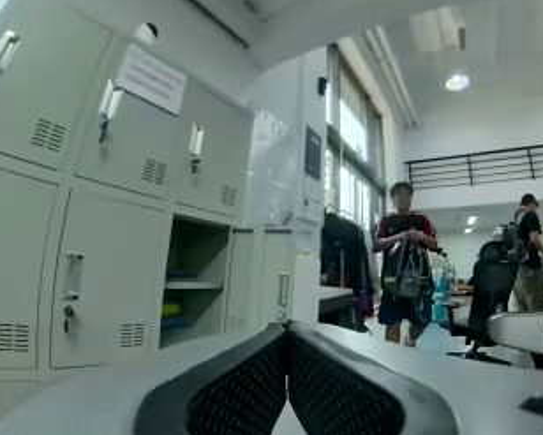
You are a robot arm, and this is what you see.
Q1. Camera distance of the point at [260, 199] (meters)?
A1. Approximately 1.155 meters.

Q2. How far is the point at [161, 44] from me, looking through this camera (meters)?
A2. Somewhere near 1.170 meters.

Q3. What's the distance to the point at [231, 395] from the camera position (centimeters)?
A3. Around 7.4 centimeters.

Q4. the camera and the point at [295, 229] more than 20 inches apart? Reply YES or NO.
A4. YES

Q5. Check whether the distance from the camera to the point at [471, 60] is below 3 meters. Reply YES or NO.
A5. NO

